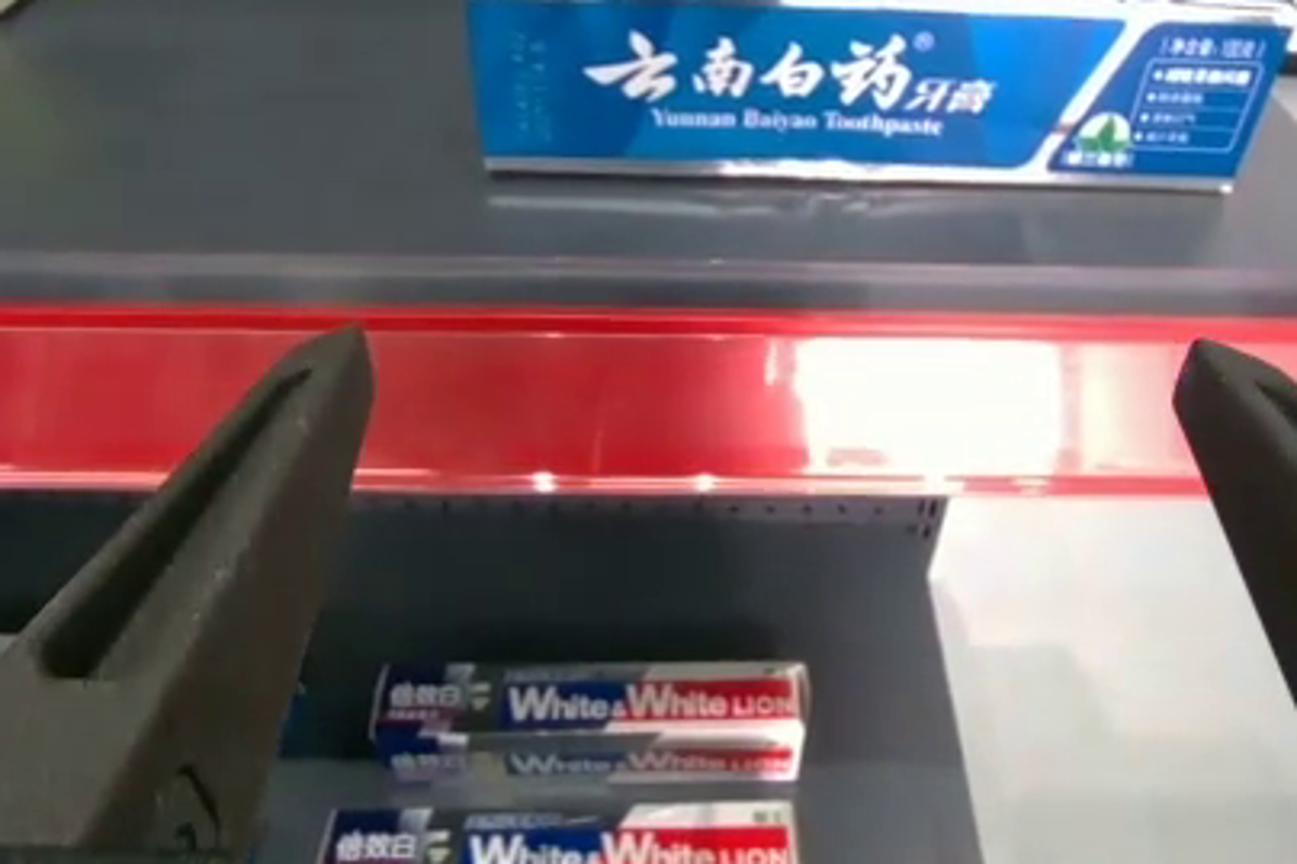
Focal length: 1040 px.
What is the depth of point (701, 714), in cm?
55.8
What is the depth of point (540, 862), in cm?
50.3
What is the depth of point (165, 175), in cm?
24.7
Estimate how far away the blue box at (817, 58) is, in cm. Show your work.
Physical size ~ 18.1 cm
Edge pixels: (474, 49), (1277, 71)
Size in pixels = sqrt((1277 - 474)**2 + (71 - 49)**2) = 803 px
Distance from the camera = focal length * physical size / size in pixels = 1040 * 18.1 / 803 = 23.4 cm
